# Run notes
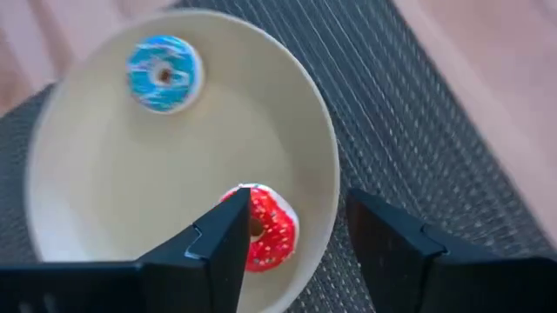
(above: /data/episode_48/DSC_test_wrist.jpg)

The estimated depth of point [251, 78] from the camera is 0.170 meters.
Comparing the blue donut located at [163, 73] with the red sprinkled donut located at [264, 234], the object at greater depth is the blue donut.
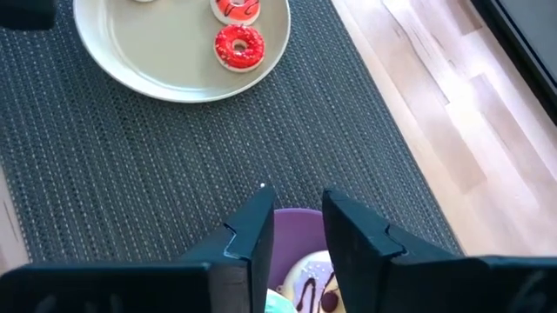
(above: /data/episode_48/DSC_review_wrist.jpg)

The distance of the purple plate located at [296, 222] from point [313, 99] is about 0.133 meters.
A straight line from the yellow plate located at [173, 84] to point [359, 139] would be 0.195 meters long.
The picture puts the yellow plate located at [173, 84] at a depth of 0.270 meters.
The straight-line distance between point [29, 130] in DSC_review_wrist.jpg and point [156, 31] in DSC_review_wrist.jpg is 0.144 meters.
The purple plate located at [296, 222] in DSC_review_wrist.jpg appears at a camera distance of 0.245 meters.
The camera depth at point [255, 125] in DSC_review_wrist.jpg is 0.282 meters.
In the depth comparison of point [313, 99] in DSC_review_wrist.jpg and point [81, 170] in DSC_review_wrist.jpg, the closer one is point [81, 170] in DSC_review_wrist.jpg.
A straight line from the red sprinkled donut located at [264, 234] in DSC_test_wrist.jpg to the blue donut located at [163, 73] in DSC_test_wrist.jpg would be 0.116 meters long.
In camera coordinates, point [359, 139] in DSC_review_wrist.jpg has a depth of 0.301 meters.
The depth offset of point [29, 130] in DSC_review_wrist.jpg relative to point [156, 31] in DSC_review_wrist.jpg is -0.036 meters.
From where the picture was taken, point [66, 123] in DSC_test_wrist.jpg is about 0.188 meters away.
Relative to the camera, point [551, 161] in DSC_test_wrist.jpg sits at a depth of 0.150 meters.
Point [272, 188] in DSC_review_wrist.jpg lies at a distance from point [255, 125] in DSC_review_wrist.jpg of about 0.064 meters.
